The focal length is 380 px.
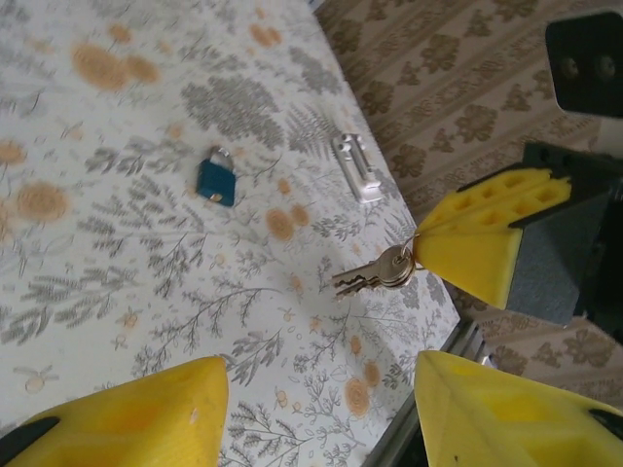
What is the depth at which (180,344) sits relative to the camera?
28.5 centimetres

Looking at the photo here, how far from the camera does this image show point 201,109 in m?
0.400

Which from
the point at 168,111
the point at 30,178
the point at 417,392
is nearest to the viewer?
the point at 417,392

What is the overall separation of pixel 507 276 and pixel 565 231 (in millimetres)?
26

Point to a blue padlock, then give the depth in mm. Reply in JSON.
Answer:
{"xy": [216, 183], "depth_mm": 356}

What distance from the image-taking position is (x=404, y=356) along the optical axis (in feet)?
1.646

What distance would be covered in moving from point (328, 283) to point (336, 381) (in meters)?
0.108

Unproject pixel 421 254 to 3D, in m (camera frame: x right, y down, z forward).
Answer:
(0.045, 0.009, 0.160)

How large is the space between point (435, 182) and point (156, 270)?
0.563 metres

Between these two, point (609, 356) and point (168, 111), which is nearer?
point (168, 111)

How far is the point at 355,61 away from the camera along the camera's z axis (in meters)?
0.761

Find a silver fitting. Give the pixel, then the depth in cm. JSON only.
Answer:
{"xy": [355, 167], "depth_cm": 57.7}

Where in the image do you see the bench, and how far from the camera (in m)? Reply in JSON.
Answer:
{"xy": [117, 273], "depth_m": 0.270}

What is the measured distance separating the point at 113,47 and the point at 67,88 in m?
0.075

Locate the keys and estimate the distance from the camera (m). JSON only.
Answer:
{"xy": [376, 274], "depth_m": 0.170}

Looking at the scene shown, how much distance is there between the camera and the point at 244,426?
0.297 m

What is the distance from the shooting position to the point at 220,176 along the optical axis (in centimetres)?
36.2

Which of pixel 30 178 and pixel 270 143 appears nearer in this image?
pixel 30 178

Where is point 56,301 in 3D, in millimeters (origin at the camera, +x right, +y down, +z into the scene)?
(-163, 42, 237)

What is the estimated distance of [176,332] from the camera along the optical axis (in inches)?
11.26

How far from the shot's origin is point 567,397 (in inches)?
2.64
